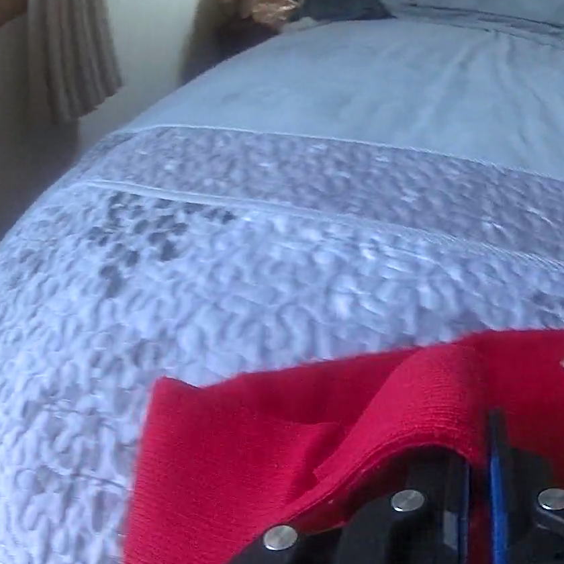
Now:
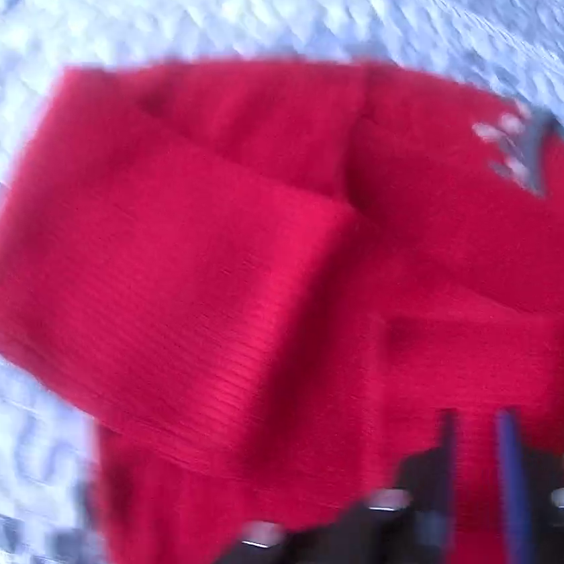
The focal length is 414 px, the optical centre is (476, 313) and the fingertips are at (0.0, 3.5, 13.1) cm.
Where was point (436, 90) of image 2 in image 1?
[525, 342]
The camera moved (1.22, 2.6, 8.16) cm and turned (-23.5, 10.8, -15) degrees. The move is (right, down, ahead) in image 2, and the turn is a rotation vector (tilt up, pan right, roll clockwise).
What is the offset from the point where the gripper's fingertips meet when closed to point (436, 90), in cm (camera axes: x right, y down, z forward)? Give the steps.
Same point in image 1: (525, 342)
Lens distortion: too large to triangulate
Estimated depth ≈ 20.8 cm
Right of the camera ≈ -2.3 cm
Down from the camera ≈ -12.5 cm
Offset = (right, down, depth) - fingertips = (-2.3, -12.5, 20.8) - (0.0, 3.5, 13.1) = (-2.3, -16.0, 7.7) cm
Between the fingers? no
